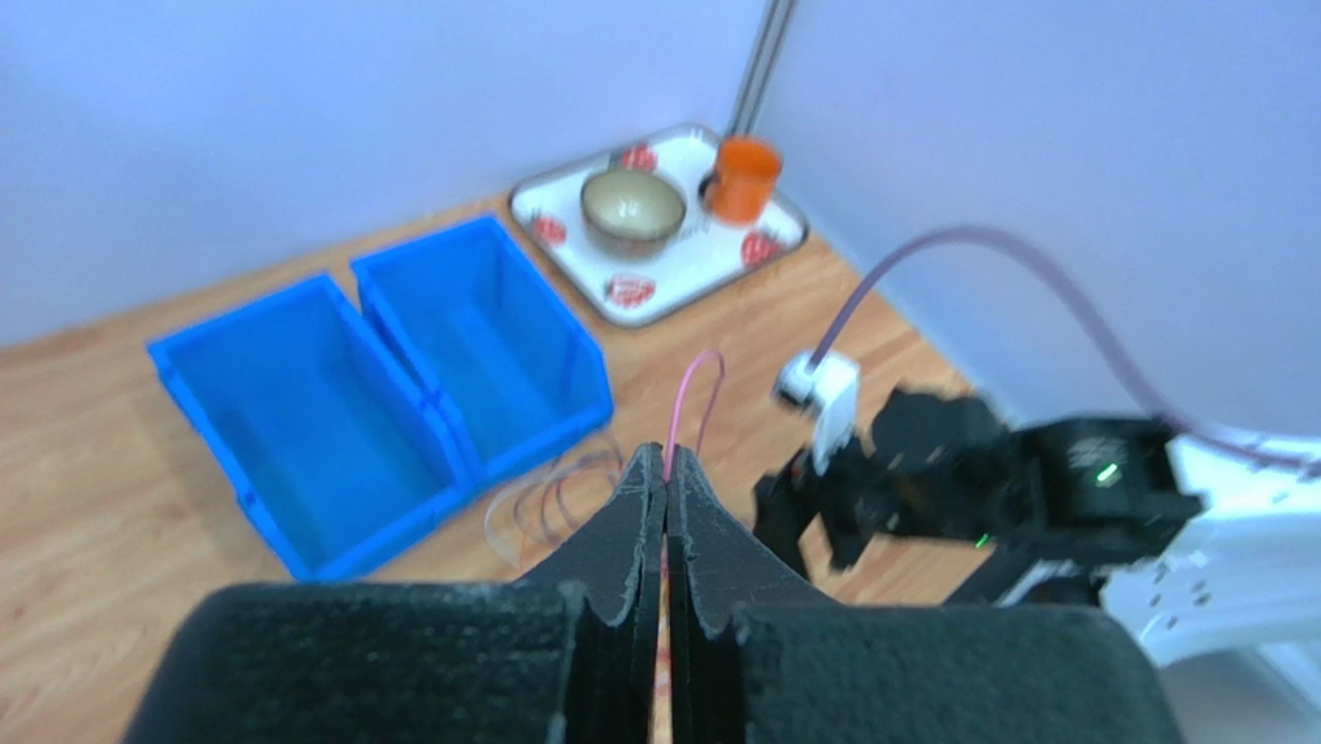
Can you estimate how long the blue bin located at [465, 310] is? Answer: About 25.1 centimetres.
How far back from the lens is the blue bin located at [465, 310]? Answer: About 74.9 centimetres.
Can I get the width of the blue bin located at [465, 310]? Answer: About 15.5 centimetres.
